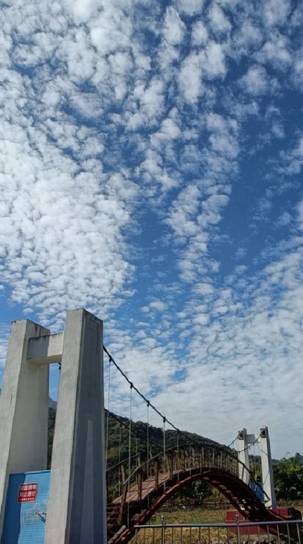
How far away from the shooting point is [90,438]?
7232 millimetres

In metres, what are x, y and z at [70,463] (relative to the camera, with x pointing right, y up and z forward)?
(-1.17, -2.81, 6.69)

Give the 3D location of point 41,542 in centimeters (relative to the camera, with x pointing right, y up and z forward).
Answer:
(-159, -393, 663)

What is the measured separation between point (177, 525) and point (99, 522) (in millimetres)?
1197

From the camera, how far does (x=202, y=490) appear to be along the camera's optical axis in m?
33.2

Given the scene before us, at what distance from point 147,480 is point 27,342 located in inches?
231

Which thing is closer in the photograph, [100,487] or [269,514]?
[100,487]

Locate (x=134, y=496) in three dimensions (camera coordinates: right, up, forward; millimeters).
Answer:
(-385, -4999, 10151)

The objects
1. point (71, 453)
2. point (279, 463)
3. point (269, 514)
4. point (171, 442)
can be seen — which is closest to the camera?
point (71, 453)

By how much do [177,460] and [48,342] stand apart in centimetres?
686

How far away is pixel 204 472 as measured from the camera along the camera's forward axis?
13717mm

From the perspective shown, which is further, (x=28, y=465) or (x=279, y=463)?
(x=279, y=463)

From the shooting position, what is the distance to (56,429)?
277 inches

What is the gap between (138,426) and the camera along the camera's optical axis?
43.9m

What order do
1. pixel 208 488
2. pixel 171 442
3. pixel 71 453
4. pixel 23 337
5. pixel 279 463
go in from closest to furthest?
1. pixel 71 453
2. pixel 23 337
3. pixel 208 488
4. pixel 279 463
5. pixel 171 442

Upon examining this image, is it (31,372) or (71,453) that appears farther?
(31,372)

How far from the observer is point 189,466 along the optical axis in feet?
44.3

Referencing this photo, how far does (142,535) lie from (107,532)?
26.4 feet

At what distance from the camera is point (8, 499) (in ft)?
23.3

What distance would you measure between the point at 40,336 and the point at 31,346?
0.75 feet

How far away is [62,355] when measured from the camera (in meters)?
7.68

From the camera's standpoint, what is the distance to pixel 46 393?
856cm

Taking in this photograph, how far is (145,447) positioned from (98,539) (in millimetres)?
28673
